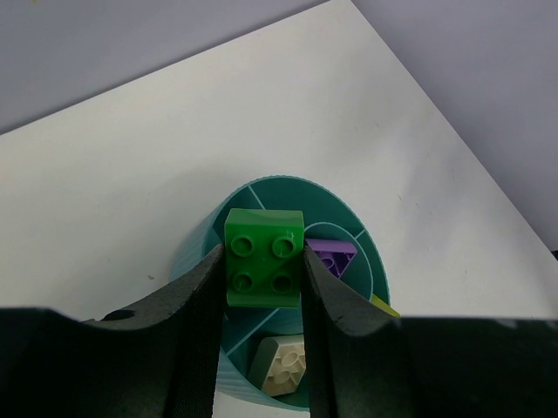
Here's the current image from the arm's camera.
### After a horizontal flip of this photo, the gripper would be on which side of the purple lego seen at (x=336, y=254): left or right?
right

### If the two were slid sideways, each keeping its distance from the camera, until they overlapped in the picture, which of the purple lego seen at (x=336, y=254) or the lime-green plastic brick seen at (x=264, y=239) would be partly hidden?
the purple lego

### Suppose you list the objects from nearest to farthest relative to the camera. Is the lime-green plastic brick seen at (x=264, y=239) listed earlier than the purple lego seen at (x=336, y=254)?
yes

